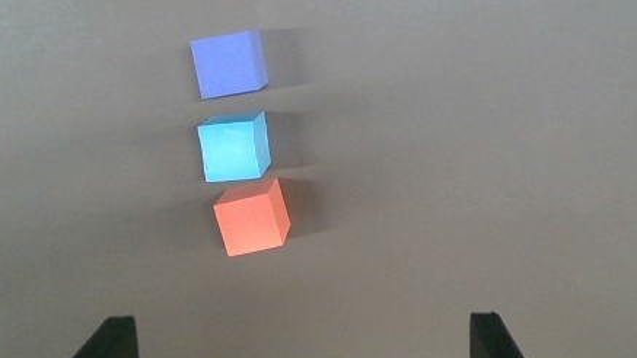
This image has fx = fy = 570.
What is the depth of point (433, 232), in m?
0.654
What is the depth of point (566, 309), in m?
0.663
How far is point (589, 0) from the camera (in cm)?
59.2
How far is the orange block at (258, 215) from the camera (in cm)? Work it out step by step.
Real size ≈ 7.3 cm
Endpoints: (219, 226), (286, 209)
Size in the image = √((286 − 219)² + (226 − 209)²) = 69 px
Distance from the camera = focal length × real size ÷ size in the image = 570 × 7.3 ÷ 69 = 60.3 cm
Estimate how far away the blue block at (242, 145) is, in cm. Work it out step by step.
Real size ≈ 6.8 cm
Endpoints: (202, 151), (267, 143)
Size in the image = √((267 − 202)² + (151 − 143)²) = 65 px
Distance from the camera = focal length × real size ÷ size in the image = 570 × 6.8 ÷ 65 = 59.6 cm
